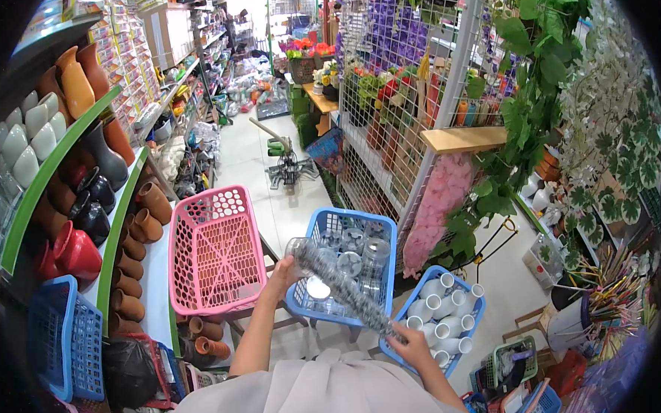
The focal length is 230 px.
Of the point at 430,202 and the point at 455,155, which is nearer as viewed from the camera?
the point at 455,155

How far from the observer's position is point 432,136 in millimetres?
545

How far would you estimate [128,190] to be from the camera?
0.638 metres

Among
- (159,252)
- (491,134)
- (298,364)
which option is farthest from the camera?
(159,252)

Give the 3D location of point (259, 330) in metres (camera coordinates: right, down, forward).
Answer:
(-0.148, 0.262, 0.413)

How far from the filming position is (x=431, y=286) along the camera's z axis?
806mm

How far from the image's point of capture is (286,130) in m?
2.673

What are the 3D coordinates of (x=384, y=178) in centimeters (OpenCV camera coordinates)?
(26.3, -13.4, 108.6)

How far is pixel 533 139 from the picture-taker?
19.23 inches

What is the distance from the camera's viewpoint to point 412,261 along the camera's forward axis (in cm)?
92.6

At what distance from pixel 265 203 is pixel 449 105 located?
1676 mm

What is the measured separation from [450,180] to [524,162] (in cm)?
30.1

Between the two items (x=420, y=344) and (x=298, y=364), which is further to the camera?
(x=420, y=344)

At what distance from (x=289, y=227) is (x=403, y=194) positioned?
1.033 meters

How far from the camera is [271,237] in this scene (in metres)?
1.702

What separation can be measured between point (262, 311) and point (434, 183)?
2.048 ft

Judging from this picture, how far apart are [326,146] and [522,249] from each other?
1.986m

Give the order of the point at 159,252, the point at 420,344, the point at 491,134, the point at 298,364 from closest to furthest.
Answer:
the point at 298,364 < the point at 420,344 < the point at 491,134 < the point at 159,252

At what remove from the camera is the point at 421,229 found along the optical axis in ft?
2.633

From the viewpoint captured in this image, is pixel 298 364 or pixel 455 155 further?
pixel 455 155

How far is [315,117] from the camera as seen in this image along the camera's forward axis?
211.3 cm

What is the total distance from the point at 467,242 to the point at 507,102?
2.090 feet

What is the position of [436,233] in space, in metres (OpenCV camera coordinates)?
(0.395, 0.102, 0.781)
